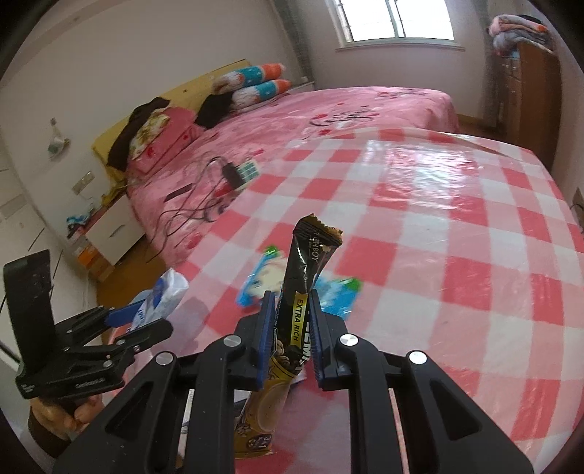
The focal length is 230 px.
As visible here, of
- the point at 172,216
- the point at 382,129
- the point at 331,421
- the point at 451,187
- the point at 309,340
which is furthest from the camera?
the point at 172,216

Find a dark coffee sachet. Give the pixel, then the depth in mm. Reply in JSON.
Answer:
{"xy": [304, 291], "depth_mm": 113}

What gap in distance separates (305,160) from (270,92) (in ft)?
6.199

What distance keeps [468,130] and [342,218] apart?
2.241 meters

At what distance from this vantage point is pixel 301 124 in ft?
3.038

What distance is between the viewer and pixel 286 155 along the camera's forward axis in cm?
47.1

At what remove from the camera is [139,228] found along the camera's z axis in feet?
5.207

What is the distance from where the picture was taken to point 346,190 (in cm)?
32.3

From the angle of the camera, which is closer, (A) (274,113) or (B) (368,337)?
(B) (368,337)

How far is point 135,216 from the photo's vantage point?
4.961 feet

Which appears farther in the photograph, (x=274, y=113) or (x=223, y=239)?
(x=274, y=113)

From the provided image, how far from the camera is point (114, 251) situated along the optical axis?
1458mm

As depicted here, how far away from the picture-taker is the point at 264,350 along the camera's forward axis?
2.98 inches

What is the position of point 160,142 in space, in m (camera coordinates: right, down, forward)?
(-0.983, -0.729, 1.317)

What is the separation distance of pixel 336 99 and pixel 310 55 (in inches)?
72.58

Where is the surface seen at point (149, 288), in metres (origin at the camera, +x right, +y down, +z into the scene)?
(-0.942, 0.306, 1.219)

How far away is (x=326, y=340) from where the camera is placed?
0.261ft

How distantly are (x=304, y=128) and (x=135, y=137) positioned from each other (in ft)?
4.217
